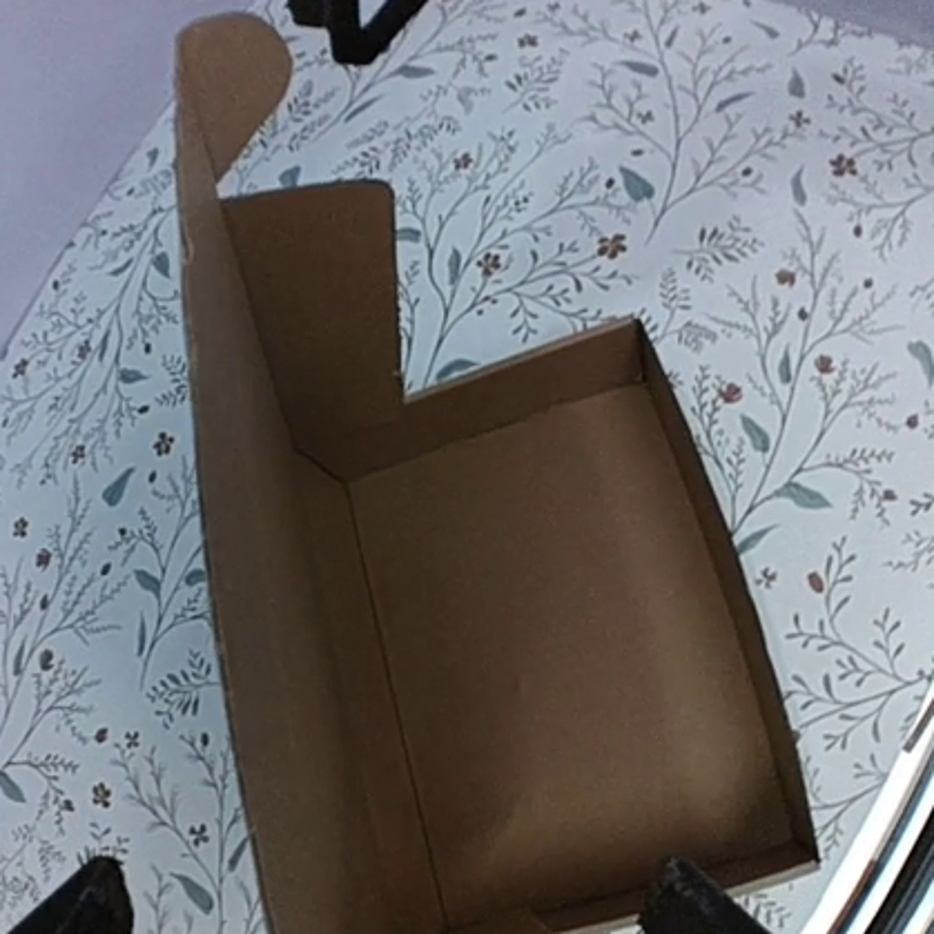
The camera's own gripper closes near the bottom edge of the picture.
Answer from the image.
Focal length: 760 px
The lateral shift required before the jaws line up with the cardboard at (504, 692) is 5.8cm to the right.
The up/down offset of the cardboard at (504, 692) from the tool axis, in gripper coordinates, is 15.0cm down.
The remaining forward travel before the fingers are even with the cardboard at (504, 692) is 23.8cm.
